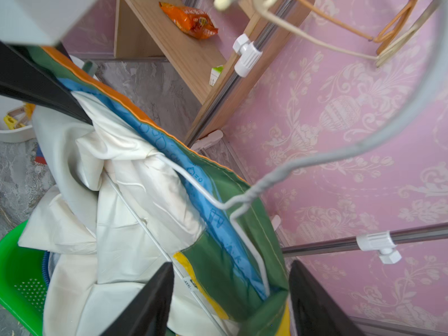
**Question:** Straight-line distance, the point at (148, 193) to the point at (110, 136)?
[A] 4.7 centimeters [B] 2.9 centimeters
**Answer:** A

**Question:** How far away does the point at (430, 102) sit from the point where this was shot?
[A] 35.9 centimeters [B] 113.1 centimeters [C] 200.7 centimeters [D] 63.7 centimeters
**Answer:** A

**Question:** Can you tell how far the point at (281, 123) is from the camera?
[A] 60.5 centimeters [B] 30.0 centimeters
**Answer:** A

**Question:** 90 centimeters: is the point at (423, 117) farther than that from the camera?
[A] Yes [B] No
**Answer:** B

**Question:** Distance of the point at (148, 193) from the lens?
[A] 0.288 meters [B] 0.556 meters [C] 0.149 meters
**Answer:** C

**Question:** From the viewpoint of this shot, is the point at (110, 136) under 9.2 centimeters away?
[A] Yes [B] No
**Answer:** B

